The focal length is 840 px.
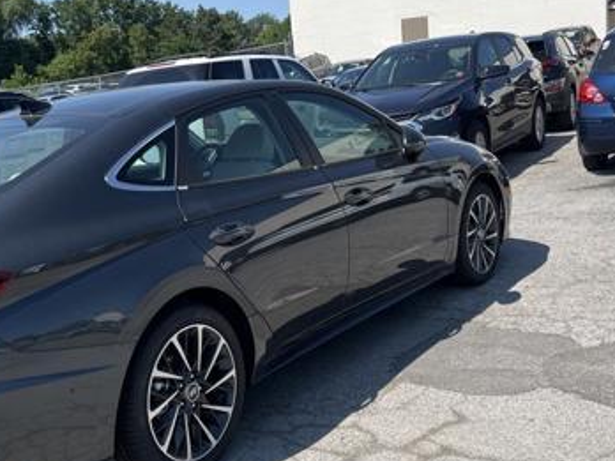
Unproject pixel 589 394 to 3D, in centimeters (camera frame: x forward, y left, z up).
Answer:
(415, -134, -79)

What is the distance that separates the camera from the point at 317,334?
4.29 m

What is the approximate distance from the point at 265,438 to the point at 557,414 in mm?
1339

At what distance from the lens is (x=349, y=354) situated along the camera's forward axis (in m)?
4.89

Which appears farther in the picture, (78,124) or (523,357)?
(523,357)

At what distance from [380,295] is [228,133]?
1.37 meters

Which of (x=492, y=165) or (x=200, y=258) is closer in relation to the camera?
(x=200, y=258)

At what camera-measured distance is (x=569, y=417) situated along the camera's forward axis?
12.9ft

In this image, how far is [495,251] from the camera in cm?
621

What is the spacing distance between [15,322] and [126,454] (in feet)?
2.59

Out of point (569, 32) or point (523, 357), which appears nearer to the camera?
point (523, 357)

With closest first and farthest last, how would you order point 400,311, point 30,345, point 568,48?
point 30,345, point 400,311, point 568,48

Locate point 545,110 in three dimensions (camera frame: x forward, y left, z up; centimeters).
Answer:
(1270, -346, 176)

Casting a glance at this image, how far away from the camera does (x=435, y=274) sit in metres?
5.43

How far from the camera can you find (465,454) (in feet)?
11.9

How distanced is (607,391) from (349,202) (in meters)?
1.56

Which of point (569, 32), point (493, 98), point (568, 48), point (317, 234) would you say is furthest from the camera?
point (569, 32)

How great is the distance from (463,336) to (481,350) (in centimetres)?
26

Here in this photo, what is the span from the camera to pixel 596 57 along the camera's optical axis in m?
10.00

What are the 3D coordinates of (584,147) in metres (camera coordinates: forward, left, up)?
(9.72, -3.07, 0.93)

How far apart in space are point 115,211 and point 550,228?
5.16m

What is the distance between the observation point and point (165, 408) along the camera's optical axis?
3381 millimetres

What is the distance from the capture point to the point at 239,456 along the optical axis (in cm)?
375
